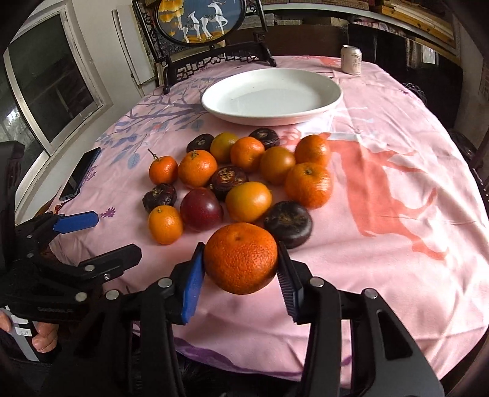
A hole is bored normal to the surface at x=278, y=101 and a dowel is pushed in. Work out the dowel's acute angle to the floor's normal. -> 2 degrees
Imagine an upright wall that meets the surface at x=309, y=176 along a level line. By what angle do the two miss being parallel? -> 80 degrees
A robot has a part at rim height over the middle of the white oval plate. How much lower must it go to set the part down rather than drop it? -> 0.03 meters
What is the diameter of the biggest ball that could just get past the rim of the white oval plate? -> 0.24 meters
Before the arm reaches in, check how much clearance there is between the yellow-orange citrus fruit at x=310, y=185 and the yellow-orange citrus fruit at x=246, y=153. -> 0.04 meters
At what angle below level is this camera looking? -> 50 degrees
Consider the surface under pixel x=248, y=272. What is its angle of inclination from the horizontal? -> 36 degrees
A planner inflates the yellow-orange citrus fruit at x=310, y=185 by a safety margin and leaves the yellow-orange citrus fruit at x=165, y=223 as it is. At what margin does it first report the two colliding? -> 0.10 meters
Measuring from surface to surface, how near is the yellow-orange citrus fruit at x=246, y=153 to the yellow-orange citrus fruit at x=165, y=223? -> 0.08 meters
